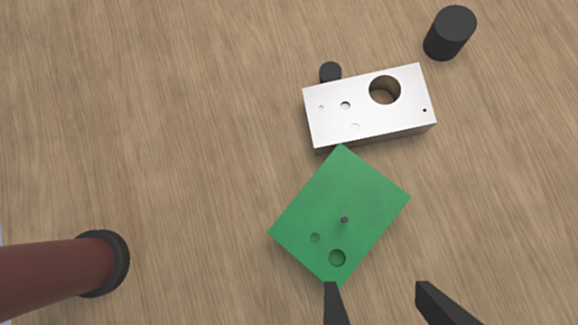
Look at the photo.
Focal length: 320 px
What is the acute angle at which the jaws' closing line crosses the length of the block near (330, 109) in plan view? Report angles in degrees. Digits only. 10
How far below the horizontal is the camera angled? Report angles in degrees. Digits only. 77
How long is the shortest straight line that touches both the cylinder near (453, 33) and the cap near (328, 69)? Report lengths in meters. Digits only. 0.122
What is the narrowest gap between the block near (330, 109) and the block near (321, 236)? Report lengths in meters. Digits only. 0.005
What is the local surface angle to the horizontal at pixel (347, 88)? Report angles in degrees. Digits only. 0
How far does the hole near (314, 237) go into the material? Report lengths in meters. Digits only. 0.007
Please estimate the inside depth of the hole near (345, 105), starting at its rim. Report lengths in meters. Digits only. 0.010
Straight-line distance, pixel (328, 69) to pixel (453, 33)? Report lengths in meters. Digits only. 0.160
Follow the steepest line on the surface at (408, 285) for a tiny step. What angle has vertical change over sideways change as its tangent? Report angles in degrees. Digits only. 0
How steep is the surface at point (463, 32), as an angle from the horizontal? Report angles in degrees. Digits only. 0
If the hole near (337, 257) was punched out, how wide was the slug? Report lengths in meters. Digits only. 0.019
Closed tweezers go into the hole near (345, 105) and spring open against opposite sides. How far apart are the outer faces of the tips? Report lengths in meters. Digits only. 0.013
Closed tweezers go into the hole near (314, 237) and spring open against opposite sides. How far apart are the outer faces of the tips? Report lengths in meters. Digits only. 0.012
